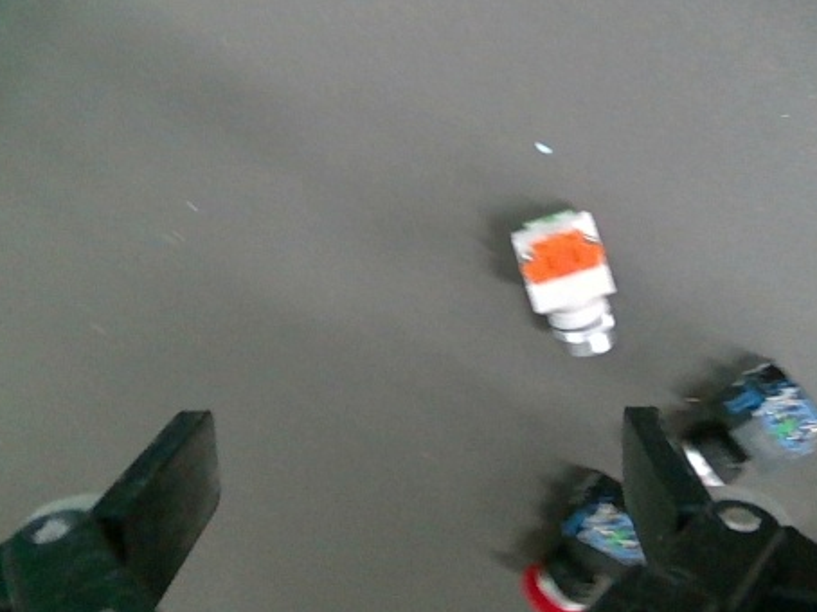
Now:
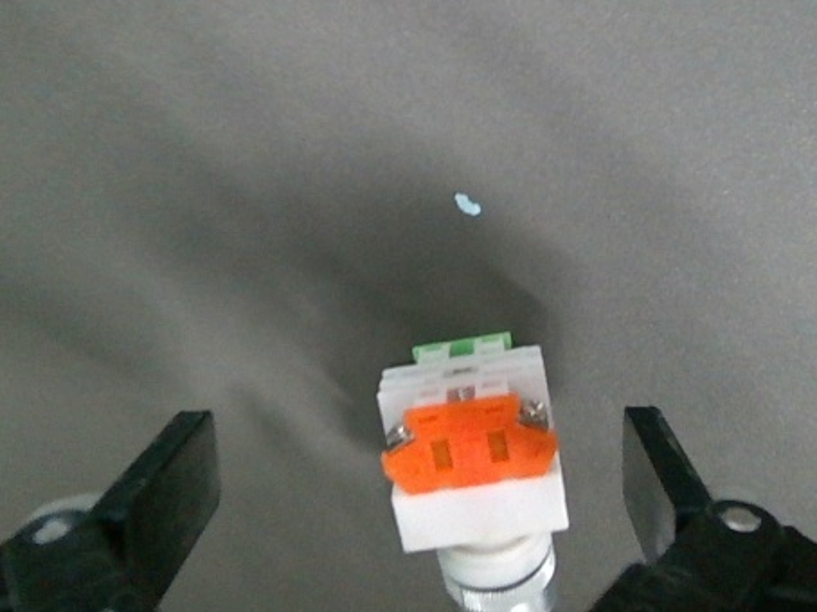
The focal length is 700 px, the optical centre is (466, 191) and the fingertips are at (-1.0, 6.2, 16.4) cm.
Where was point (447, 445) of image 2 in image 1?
[550, 258]
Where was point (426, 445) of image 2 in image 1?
[541, 258]
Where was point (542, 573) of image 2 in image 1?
[604, 321]
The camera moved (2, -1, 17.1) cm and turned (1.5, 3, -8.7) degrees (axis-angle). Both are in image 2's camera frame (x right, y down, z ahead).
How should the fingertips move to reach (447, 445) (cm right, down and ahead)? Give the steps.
In image 1: (550, 258)
Lens distortion: small
Corrected for the turn = (550, 258) rotated by (-1.5, -3, 8.7) degrees = (501, 285)
Shift in y = 285 - 445 = -160 px
Pixels from centre = 285 - 191 = 94 px
Depth = (focal length * move down - pixels from centre * move ahead) / shift = (700 * (-1) - 94 * 17.1) / (-160) = (-700 - 1607.4) / (-160) = -2307.4 / (-160) = 14.4 cm
Right of the camera = (x - centre x) * depth / focal length = (447 - 466) * 14.4 / 700 = -0.4 cm
Down from the camera = (y - centre y) * depth / focal length = (445 - 191) * 14.4 / 700 = 5.2 cm
From the fingertips = (right, down, depth) - fingertips = (-0.4, 5.2, 14.4) - (-1.0, 6.2, 16.4) = (0.6, -1.0, -2.0) cm
Would closing now pinch that exact spot? maybe
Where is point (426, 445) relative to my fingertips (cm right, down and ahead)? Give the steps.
In image 1: (541, 258)
Lens distortion: small
Corrected for the turn = (541, 258) rotated by (-1.5, -3, 8.7) degrees = (492, 284)
Shift in y = 284 - 445 = -161 px
Pixels from centre = 284 - 191 = 93 px
Depth = (focal length * move down - pixels from centre * move ahead) / shift = (700 * (-1) - 93 * 17.1) / (-161) = (-700 - 1590.3) / (-161) = -2290.3 / (-161) = 14.2 cm
Right of the camera = (x - centre x) * depth / focal length = (426 - 466) * 14.2 / 700 = -0.8 cm
Down from the camera = (y - centre y) * depth / focal length = (445 - 191) * 14.2 / 700 = 5.2 cm
From the fingertips = (right, down, depth) - fingertips = (-0.8, 5.2, 14.2) - (-1.0, 6.2, 16.4) = (0.2, -1.0, -2.2) cm
Would closing now pinch that exact spot? maybe
